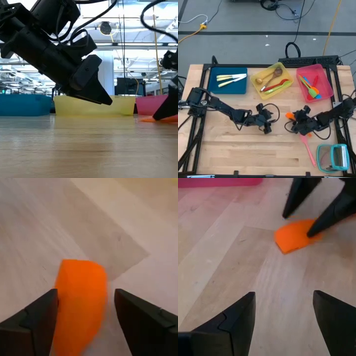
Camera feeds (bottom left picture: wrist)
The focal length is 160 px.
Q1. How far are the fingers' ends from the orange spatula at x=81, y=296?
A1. 0.5 cm

